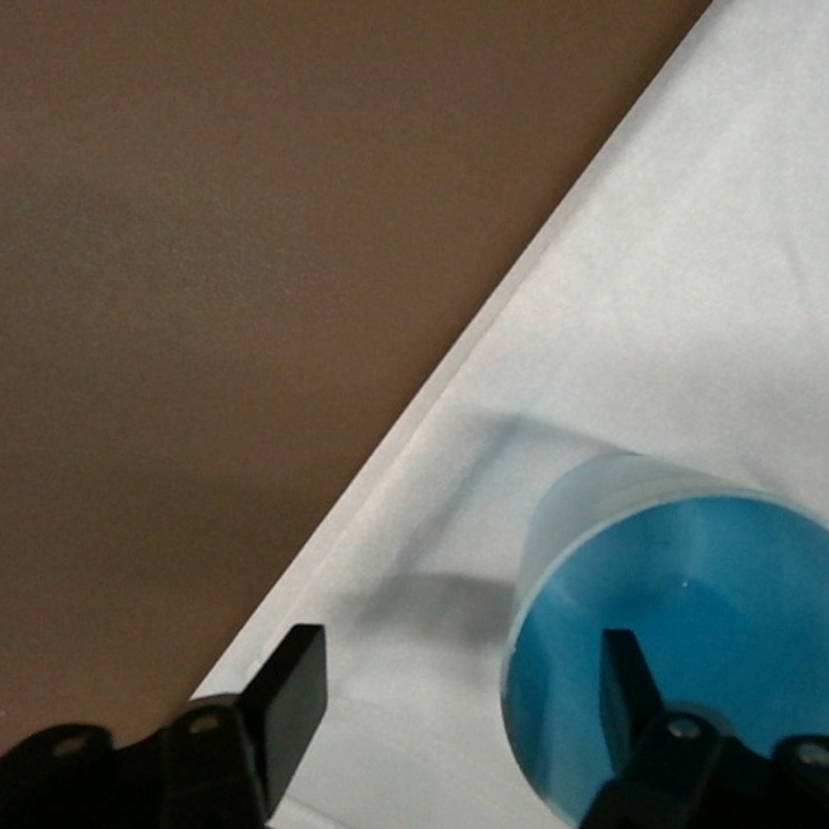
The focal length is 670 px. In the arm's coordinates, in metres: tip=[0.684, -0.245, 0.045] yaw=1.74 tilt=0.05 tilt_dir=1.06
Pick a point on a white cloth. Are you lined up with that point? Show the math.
White cloth: at (784, 294)
Spot straight below the gripper: (466, 602)
Error right in the image ≈ 0.099 m
Error up in the image ≈ 0.094 m
Image right, in the arm's axes = (cos(yaw), sin(yaw)) = (cos(1.74), sin(1.74)) = (-0.168, 0.986)
Image up, in the arm's axes = (-sin(yaw), cos(yaw)) = (-0.986, -0.168)
Move = error right * image right + error up * image up = 0.099 * (-0.168, 0.986) + 0.094 * (-0.986, -0.168) = (-0.109, 0.082) m
New position = tip + move = (0.684, -0.245) + (-0.109, 0.082) = (0.575, -0.163) m
Distance to move = sqrt((-0.109)^2 + 0.082^2) = 0.136 m
Lined up (within 0.02 m)? 0.136 >= 0.02, so no
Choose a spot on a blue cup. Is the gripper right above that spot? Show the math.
Blue cup: at (762, 622)
Spot straight below the gripper: (466, 602)
Error right in the image ≈ 0.075 m
Error up in the image ≈ 0.010 m (measured parallel to the ground, though from here the point appears below the landing spot)
Image right, in the arm's axes = (cos(yaw), sin(yaw)) = (cos(1.74), sin(1.74)) = (-0.168, 0.986)
Image up, in the arm's axes = (-sin(yaw), cos(yaw)) = (-0.986, -0.168)
Move = error right * image right + error up * image up = 0.075 * (-0.168, 0.986) + 0.010 * (-0.986, -0.168) = (-0.022, 0.072) m
New position = tip + move = (0.684, -0.245) + (-0.022, 0.072) = (0.662, -0.173) m
Distance to move = sqrt((-0.022)^2 + 0.072^2) = 0.075 m
Lined up (within 0.02 m)? 0.075 >= 0.02, so no
